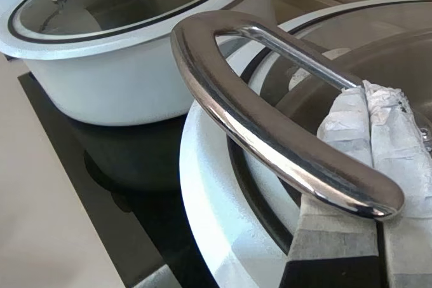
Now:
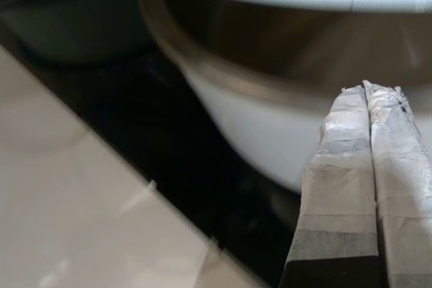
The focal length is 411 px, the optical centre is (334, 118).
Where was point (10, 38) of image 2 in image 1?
[81, 172]
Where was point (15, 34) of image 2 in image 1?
[87, 168]
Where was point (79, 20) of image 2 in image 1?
[151, 163]
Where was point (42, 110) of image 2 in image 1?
[96, 276]
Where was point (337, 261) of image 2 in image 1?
on the gripper
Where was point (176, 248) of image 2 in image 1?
out of view
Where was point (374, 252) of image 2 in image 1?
on the gripper
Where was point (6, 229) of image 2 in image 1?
out of view
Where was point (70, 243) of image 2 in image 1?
out of view
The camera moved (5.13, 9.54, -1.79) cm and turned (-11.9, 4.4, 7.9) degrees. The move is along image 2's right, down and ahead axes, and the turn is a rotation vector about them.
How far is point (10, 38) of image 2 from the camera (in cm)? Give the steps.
Same point in image 1: (81, 172)
Lens distortion: too large to triangulate
Estimated depth ≈ 44.1 cm
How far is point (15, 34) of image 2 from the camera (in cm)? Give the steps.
Same point in image 1: (87, 168)
Lens distortion: too large to triangulate
Estimated depth ≈ 44.5 cm
